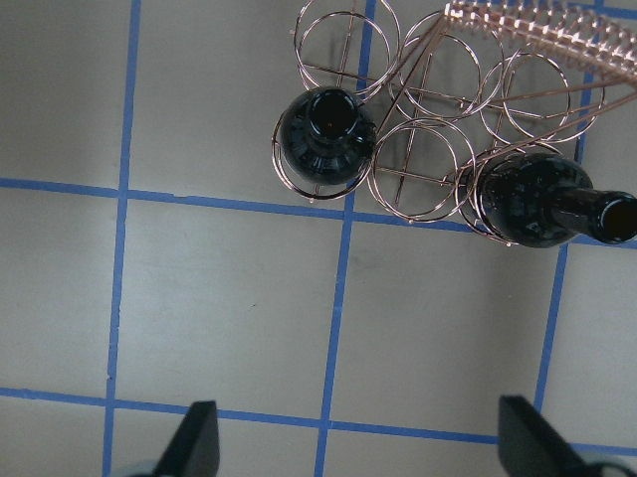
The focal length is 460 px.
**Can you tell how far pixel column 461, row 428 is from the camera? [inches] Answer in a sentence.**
The photo places pixel column 461, row 428 at a depth of 20.5 inches.

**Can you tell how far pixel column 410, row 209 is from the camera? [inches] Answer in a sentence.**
The photo places pixel column 410, row 209 at a depth of 19.5 inches.

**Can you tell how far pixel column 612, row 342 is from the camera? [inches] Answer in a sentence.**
The photo places pixel column 612, row 342 at a depth of 20.1 inches.

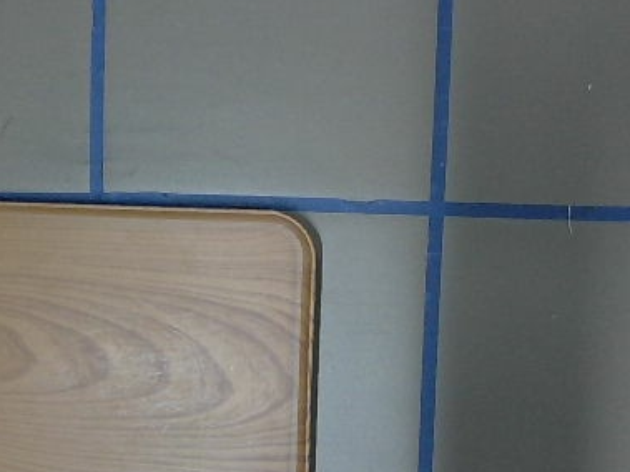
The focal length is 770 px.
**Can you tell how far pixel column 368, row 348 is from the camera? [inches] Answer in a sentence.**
The photo places pixel column 368, row 348 at a depth of 21.4 inches.

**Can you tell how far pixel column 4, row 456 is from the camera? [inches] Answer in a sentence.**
The photo places pixel column 4, row 456 at a depth of 22.3 inches.

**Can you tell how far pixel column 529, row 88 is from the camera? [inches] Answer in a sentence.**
The photo places pixel column 529, row 88 at a depth of 20.6 inches.

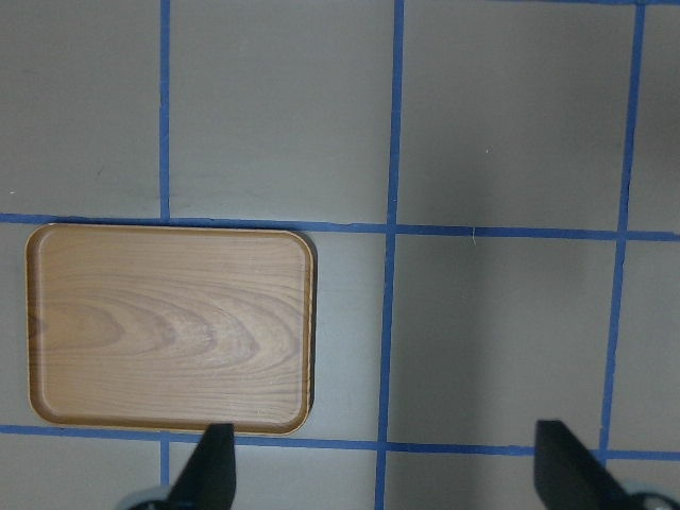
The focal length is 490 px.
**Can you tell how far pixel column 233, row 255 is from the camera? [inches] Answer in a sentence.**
The photo places pixel column 233, row 255 at a depth of 20.8 inches.

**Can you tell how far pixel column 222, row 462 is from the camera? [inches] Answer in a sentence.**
The photo places pixel column 222, row 462 at a depth of 5.3 inches.

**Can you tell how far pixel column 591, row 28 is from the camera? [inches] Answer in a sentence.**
The photo places pixel column 591, row 28 at a depth of 19.7 inches.

